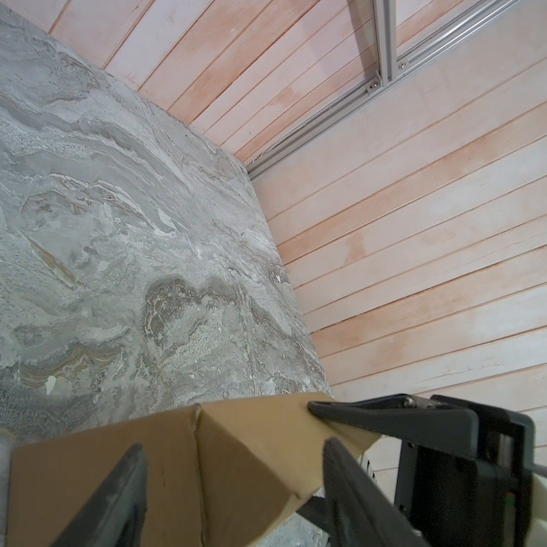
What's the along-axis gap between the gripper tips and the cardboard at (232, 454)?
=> ~1.3 cm
